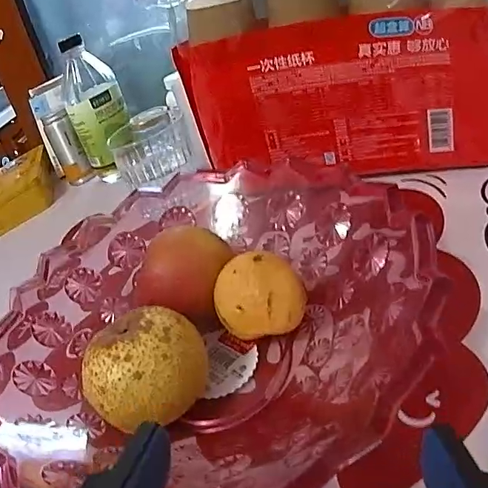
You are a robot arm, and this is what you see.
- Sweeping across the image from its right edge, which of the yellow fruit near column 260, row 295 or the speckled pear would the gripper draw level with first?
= the yellow fruit
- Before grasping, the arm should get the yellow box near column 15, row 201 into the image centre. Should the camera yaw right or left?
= left
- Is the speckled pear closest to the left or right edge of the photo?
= left
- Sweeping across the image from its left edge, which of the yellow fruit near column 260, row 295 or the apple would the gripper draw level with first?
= the apple
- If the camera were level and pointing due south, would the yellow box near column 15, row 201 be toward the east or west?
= east
